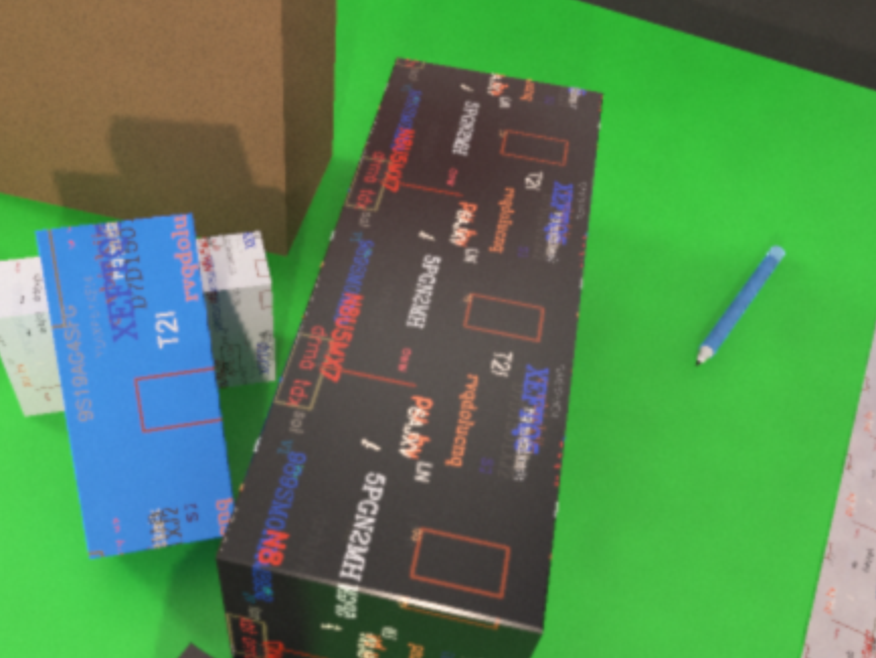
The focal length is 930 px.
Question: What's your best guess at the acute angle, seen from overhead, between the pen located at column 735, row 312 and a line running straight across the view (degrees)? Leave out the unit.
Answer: 55

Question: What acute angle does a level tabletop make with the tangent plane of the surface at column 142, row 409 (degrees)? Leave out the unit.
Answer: 44

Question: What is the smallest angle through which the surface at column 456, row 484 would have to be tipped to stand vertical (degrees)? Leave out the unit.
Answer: 90

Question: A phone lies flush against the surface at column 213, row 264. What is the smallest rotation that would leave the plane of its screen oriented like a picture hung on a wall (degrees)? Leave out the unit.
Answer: 90

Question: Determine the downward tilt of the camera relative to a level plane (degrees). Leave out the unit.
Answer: 48

